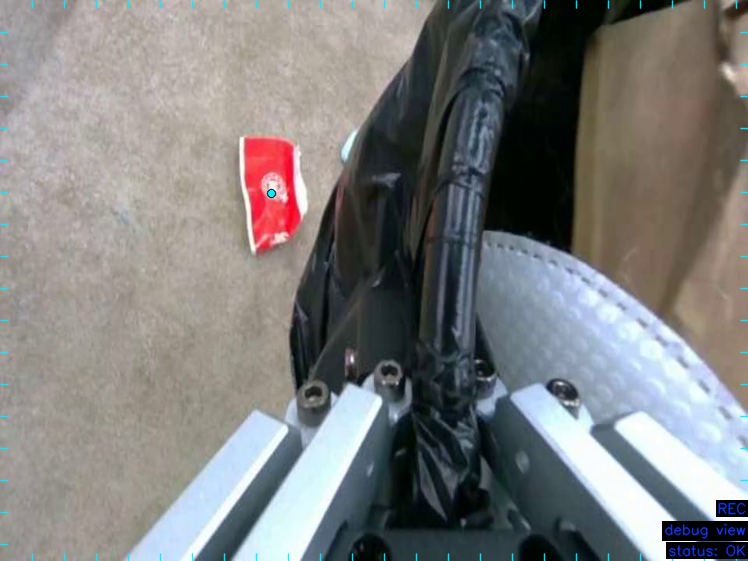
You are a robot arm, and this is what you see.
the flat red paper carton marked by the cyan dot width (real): 10cm.
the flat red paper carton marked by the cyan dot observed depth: 63cm.
